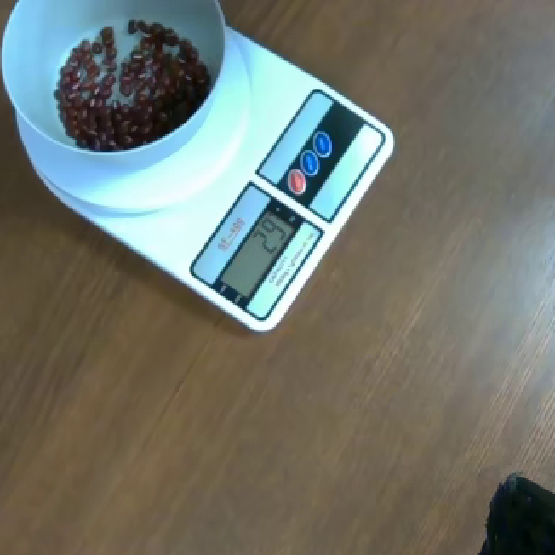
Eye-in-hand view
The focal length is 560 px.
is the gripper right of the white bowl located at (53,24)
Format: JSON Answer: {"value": true}
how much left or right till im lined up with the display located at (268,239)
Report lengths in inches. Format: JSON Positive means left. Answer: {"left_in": -0.6}
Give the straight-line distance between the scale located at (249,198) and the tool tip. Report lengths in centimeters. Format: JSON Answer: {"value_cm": 26.2}
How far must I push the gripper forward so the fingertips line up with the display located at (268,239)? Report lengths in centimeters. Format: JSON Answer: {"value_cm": 24.9}
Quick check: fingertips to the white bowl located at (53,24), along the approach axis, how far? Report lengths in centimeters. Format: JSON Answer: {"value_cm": 28.6}
